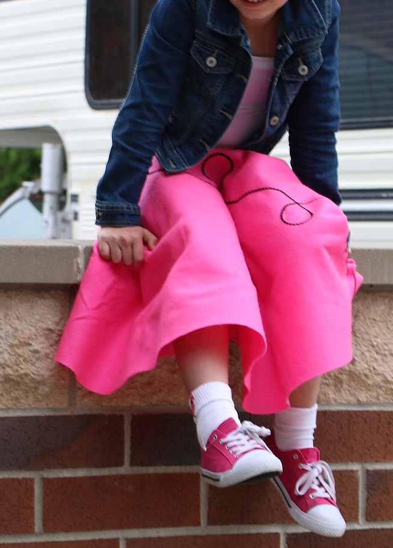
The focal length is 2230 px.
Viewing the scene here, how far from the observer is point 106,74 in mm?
13630

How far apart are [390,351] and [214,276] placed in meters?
0.82

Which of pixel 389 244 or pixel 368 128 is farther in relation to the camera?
pixel 368 128

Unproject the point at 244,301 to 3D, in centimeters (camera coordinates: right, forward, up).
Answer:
(10, 457, -6)

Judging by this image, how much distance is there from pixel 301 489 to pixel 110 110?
8833mm

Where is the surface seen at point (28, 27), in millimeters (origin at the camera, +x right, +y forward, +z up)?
(-1109, 14653, 1621)

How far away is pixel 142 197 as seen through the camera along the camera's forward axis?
17.2 ft

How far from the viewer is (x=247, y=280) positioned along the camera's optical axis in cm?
467

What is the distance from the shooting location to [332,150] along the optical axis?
5.55m

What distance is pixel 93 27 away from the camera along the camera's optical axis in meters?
13.8

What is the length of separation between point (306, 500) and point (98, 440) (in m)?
0.52

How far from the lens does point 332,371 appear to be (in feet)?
16.6

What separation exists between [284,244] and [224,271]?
24 centimetres

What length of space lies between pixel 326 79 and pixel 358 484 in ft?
3.20

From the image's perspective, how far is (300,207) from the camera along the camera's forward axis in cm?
499

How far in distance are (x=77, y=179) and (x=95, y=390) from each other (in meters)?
9.05

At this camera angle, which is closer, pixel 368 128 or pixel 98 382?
pixel 98 382

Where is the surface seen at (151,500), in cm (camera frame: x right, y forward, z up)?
(-10, 508, -51)

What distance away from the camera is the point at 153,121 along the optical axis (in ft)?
16.4

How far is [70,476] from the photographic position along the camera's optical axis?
5.00 metres
